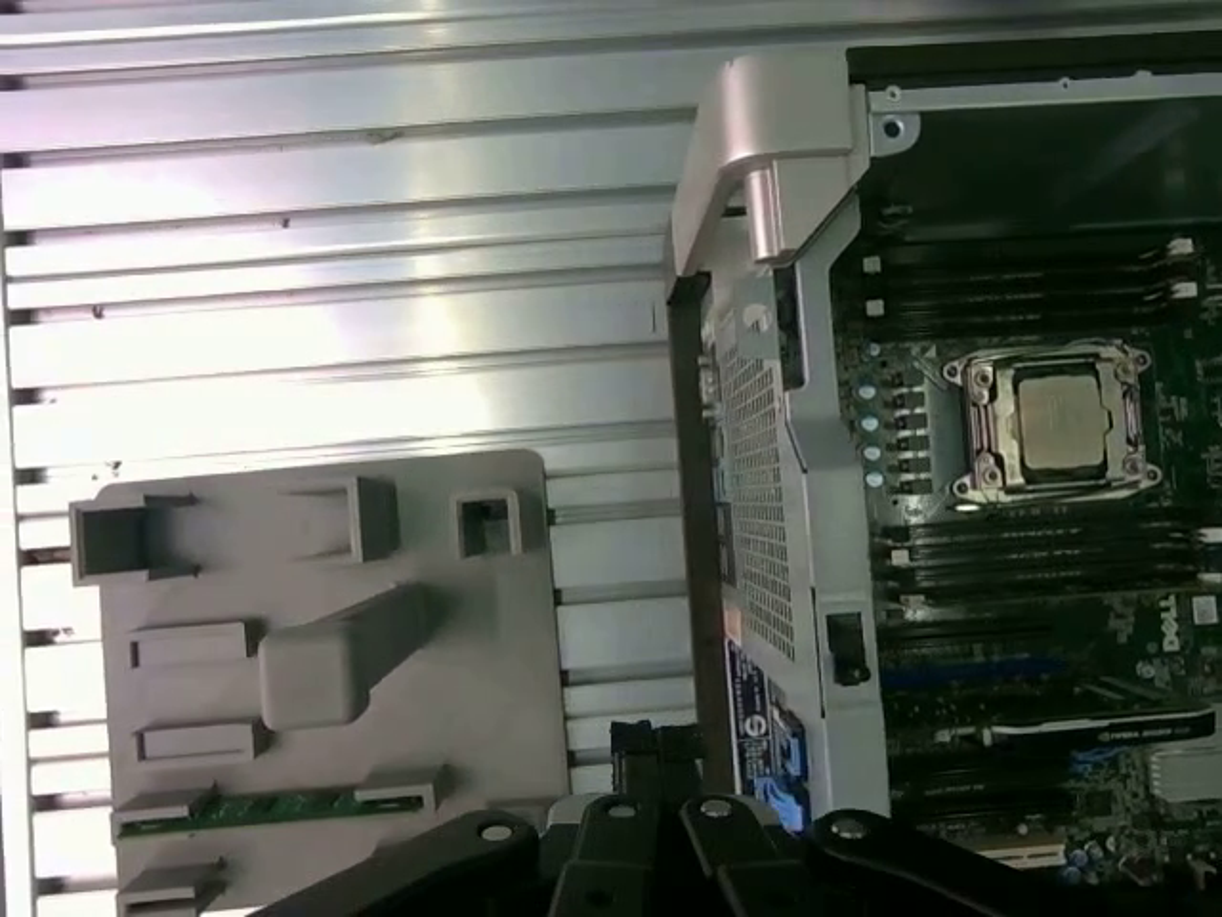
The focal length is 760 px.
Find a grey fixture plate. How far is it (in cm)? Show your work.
Location: (327, 575)
Edges: (106, 705), (560, 660)
Size in pixels = sqrt((560 - 106)**2 + (705 - 660)**2) = 456 px
True size ~ 21.7 cm
Depth = focal length * true size / size in pixels = 760 * 21.7 / 456 = 36.2 cm
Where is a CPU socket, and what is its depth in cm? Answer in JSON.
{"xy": [1054, 423], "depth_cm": 35.3}
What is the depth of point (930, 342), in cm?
36.1
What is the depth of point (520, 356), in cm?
37.6
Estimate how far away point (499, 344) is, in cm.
37.5
